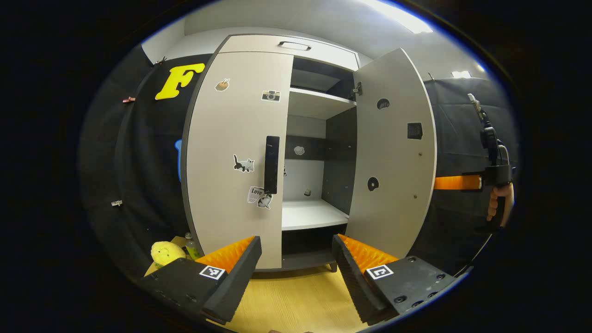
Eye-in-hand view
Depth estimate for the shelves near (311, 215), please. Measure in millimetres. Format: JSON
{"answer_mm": 515}
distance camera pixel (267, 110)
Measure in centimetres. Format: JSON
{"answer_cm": 34.8}
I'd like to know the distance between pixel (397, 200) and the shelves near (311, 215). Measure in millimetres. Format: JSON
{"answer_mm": 317}
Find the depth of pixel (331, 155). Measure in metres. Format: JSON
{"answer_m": 0.645}
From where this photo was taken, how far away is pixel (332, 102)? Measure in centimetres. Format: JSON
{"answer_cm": 45.3}
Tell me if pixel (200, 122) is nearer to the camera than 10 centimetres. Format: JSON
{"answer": false}
